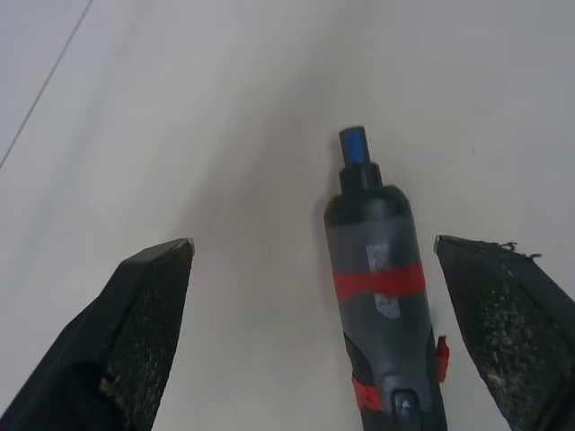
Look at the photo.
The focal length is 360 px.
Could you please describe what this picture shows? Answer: A dark grey, cylindrical object with red bands and a blue tip, which looks like an electric screwdriver, lies on a plain pale surface between two black gripper fingers.
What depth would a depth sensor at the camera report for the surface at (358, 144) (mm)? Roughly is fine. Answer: About 136 millimeters.
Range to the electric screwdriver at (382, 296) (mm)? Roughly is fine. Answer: About 125 millimeters.
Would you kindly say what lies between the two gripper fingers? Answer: A dark grey cylindrical object with red bands lies between the gripper fingers.
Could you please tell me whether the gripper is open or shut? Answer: The gripper is open.
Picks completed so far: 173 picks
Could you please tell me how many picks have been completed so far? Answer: 173 picks have been completed so far.
